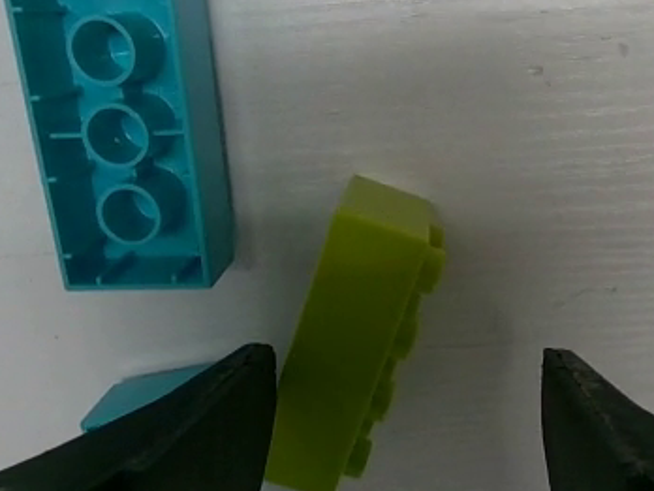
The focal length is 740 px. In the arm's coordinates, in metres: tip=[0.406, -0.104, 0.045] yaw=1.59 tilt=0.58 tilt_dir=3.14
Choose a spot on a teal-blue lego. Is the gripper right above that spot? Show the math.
Teal-blue lego: at (113, 34)
Spot straight below the gripper: (405, 354)
Error right in the image ≈ -0.057 m
Error up in the image ≈ 0.064 m
Image right, in the arm's axes = (cos(yaw), sin(yaw)) = (cos(1.59), sin(1.59)) = (-0.019, 1.000)
Image up, in the arm's axes = (-sin(yaw), cos(yaw)) = (-1.000, -0.019)
Move = error right · image right + error up · image up = -0.057 · (-0.019, 1.000) + 0.064 · (-1.000, -0.019) = (-0.063, -0.058) m
Target = tip + move = (0.406, -0.104) + (-0.063, -0.058) = (0.343, -0.162) m
Length of the move = √((-0.063)² + (-0.058)²) = 0.086 m
Lined up (within 0.02 m)? 0.086 ≥ 0.02, so no
